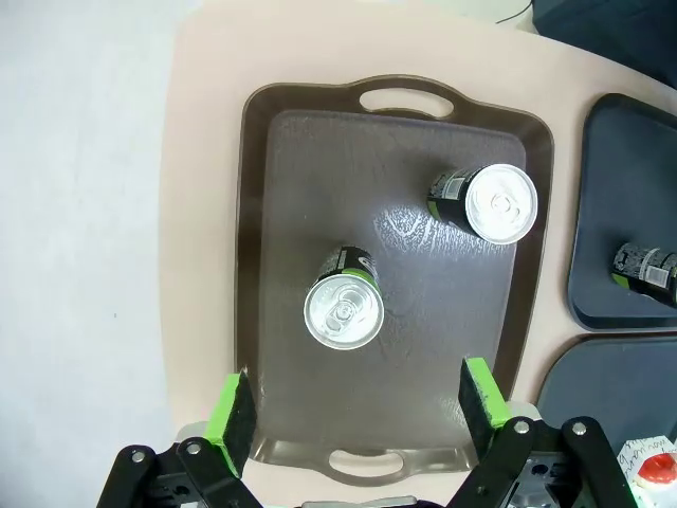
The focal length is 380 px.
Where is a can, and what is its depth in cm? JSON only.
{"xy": [344, 302], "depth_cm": 24.3}
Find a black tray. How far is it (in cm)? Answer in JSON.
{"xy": [628, 171], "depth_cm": 33.3}
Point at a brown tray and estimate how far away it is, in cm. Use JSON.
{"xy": [334, 171], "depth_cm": 33.5}
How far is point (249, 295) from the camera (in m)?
0.352
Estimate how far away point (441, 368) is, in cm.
38.4
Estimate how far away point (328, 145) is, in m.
0.329
